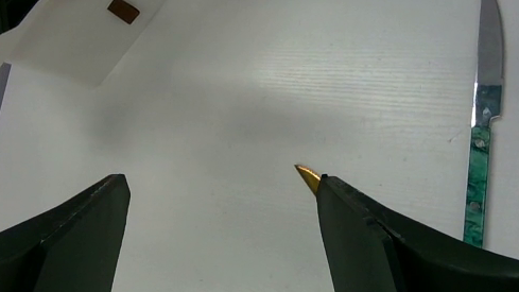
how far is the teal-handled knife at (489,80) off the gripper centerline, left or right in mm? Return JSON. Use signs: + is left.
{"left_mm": -202}

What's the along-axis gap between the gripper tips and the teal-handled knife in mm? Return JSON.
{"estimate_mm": 149}

